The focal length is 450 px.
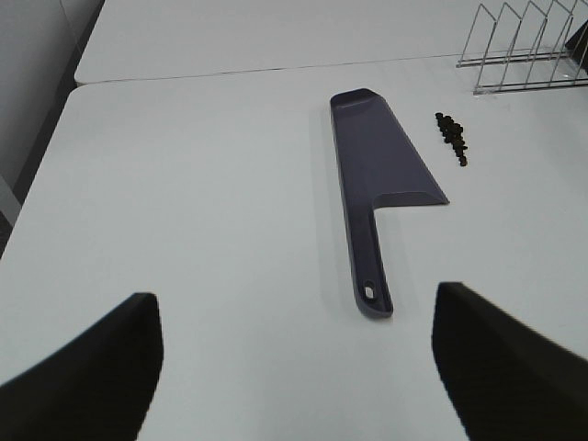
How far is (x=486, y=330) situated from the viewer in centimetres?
9.3

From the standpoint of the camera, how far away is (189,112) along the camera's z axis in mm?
600

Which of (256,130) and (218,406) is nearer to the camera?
(218,406)

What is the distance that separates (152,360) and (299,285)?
31.0 centimetres

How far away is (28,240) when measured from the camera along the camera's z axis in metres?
0.463

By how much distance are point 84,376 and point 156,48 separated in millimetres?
706

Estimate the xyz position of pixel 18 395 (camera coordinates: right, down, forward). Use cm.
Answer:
(-4.4, 3.1, 7.3)

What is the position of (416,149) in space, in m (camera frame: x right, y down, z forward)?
(0.148, -0.061, 0.540)

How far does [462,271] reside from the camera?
424 mm

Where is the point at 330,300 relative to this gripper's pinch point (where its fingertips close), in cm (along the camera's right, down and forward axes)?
(3.4, 5.8, 28.5)

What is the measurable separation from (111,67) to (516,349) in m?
0.704

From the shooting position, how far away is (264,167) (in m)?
0.525

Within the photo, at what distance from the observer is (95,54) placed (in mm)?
702

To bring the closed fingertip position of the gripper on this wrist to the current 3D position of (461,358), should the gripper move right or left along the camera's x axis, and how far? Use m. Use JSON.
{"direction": "right", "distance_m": 0.039}

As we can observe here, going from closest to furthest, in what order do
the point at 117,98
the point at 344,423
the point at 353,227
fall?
the point at 344,423 → the point at 353,227 → the point at 117,98

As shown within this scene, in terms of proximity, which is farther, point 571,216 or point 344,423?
point 571,216

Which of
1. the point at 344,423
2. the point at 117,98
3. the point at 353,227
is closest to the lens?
the point at 344,423

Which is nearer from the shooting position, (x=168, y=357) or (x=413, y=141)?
(x=168, y=357)

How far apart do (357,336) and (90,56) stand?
58.6cm

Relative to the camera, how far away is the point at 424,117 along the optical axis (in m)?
0.580

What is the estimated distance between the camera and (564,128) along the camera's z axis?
558mm

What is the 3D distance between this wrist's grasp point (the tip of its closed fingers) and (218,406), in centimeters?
26.6

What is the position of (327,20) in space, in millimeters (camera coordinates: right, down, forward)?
(58, -299, 758)

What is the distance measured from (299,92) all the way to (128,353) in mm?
557

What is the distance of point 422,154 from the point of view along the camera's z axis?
53.3 cm

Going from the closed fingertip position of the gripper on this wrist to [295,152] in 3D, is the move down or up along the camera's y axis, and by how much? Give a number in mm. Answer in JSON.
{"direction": "up", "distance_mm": 89}

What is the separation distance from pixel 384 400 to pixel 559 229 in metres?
0.254
